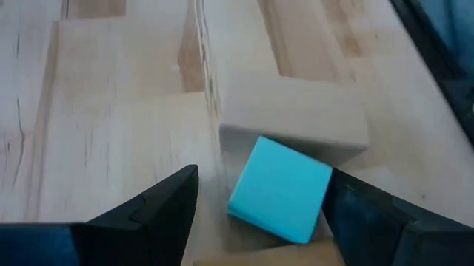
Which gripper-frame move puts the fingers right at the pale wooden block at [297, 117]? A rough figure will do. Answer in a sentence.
Move the gripper 1 cm to the right, 3 cm up and 0 cm back.
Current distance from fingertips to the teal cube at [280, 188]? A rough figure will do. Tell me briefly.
Something like 3 cm.
